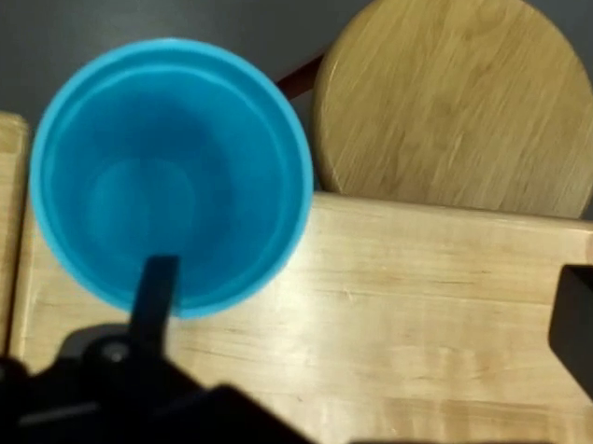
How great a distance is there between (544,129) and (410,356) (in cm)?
48.6

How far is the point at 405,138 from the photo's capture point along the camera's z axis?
717 millimetres

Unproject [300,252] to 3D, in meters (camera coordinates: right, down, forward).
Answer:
(0.001, 0.015, 0.347)

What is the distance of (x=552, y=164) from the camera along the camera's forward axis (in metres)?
0.764

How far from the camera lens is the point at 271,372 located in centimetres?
33.9

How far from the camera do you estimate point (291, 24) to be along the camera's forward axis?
1.444 meters

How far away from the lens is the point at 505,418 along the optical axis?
37.1cm

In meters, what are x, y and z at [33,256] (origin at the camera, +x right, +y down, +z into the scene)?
(-0.122, 0.016, 0.309)

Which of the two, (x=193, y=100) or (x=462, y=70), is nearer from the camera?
(x=193, y=100)

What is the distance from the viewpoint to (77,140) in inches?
8.40

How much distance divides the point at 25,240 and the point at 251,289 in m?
0.171

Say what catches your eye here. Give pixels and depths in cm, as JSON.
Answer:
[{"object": "wooden stool", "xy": [455, 101], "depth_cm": 73.6}]

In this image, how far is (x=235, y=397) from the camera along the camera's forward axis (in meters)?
0.094

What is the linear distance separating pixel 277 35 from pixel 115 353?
138.7 centimetres

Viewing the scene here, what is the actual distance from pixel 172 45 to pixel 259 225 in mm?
64

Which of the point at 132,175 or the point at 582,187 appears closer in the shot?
the point at 132,175

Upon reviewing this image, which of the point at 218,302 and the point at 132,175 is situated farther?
the point at 132,175

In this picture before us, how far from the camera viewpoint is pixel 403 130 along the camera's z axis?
71.7cm
